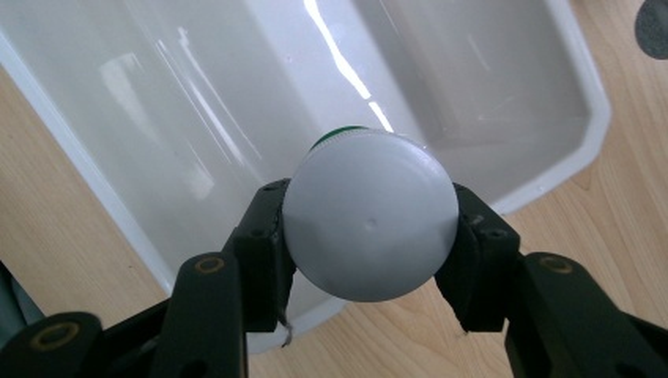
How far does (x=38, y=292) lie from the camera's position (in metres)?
0.26

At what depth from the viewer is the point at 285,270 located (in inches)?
3.33

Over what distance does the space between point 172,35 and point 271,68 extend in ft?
0.23

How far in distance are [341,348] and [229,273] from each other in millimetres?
238

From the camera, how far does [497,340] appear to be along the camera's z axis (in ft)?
0.92

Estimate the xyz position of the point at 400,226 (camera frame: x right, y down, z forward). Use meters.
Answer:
(0.016, 0.009, 0.081)

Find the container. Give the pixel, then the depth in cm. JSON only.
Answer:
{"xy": [371, 226], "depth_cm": 8.1}

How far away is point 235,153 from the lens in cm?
24.8

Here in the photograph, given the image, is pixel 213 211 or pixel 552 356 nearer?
pixel 552 356

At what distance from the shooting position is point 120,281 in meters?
0.26

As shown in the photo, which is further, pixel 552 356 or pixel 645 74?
pixel 645 74

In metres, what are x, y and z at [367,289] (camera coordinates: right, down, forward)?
(0.009, 0.025, 0.085)

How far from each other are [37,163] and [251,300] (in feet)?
0.86

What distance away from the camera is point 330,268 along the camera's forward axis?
8.4cm

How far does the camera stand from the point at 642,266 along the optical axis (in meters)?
0.27

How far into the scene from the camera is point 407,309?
27.2cm

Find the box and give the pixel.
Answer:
(591, 103)

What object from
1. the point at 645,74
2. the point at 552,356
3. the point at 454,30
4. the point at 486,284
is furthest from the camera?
the point at 645,74

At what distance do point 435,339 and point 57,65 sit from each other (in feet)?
1.13
